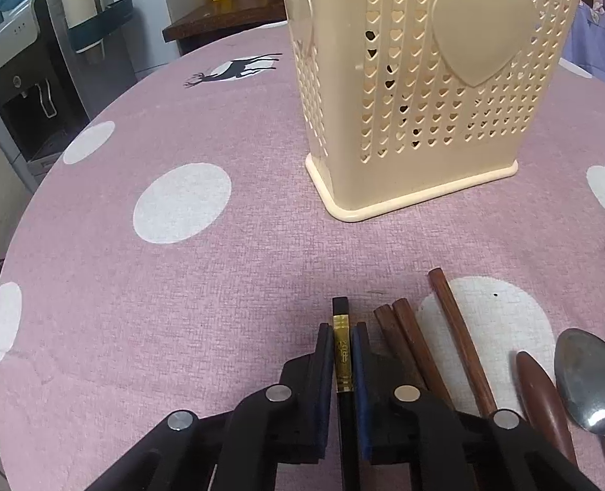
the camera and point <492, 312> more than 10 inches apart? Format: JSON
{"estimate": false}
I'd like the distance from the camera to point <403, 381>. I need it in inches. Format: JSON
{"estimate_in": 3.2}
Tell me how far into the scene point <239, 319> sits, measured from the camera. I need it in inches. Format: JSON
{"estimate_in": 5.5}
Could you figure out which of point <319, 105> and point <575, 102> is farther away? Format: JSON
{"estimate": "point <575, 102>"}
